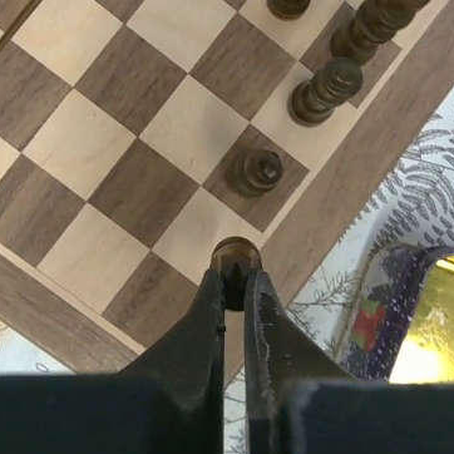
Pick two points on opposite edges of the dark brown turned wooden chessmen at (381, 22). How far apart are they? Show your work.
Actual span ≈ 1.4 cm
Endpoints: (362, 5), (394, 34)
Apparent span = √((394 - 362)² + (34 - 5)²) = 43 px
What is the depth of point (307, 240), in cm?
21.2
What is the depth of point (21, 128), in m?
0.199
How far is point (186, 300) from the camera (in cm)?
20.6
